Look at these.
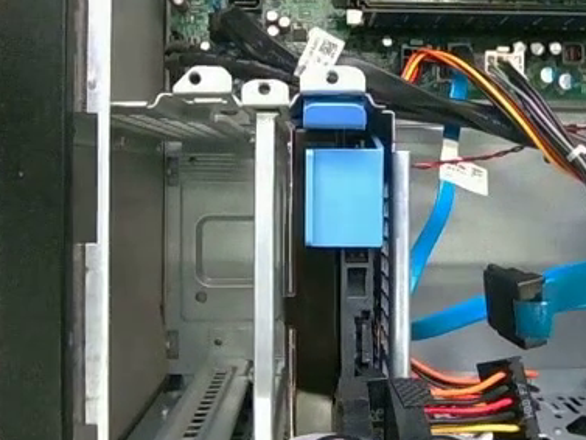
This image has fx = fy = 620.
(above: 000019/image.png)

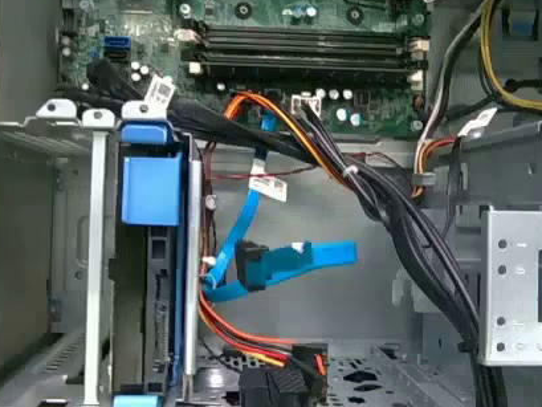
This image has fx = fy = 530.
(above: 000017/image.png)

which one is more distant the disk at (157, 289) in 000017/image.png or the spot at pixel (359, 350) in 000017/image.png The spot at pixel (359, 350) in 000017/image.png
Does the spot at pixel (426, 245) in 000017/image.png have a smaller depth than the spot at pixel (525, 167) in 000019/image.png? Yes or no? Yes
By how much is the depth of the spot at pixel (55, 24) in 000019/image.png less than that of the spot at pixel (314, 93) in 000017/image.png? 0.185 m
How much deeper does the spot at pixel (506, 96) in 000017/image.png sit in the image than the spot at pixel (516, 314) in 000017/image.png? 0.139 m
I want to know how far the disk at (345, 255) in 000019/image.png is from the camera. 0.169 m
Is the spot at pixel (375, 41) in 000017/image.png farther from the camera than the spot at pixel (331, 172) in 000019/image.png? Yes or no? Yes
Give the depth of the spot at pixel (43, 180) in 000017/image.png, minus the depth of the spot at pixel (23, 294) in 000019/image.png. 0.127 m
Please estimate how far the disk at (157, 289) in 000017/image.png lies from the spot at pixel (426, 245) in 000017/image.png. 0.136 m
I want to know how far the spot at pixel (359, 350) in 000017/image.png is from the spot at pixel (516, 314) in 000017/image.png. 0.135 m
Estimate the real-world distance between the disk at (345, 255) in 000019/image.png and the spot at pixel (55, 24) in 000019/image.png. 0.093 m
